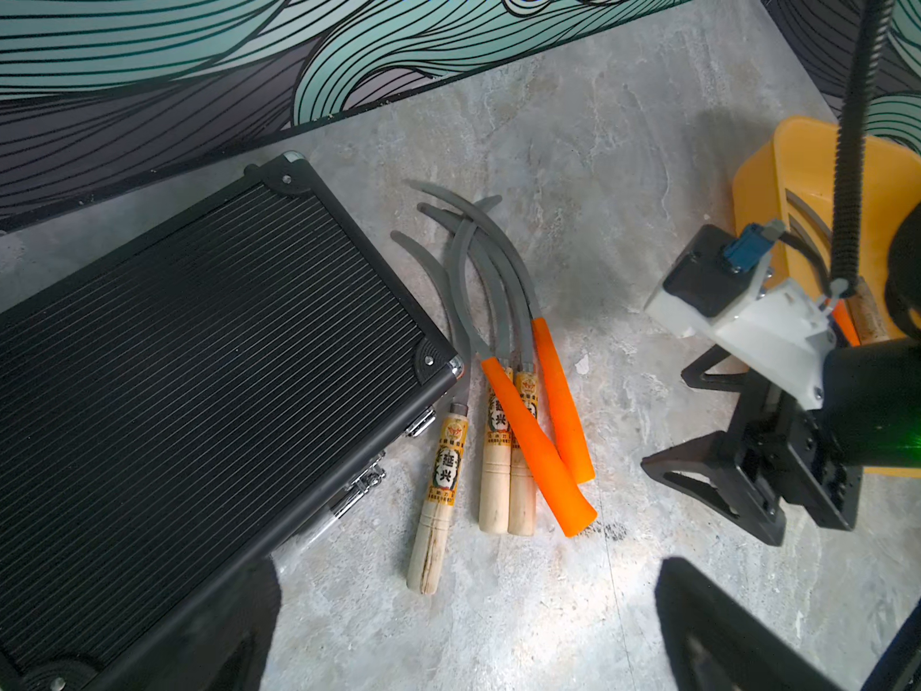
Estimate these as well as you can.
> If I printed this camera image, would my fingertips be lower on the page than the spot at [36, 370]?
yes
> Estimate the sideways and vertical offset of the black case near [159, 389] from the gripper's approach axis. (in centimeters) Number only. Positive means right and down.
-18.9, 3.9
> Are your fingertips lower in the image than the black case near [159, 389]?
yes
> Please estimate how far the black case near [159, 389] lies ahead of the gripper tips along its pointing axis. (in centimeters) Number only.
14.1
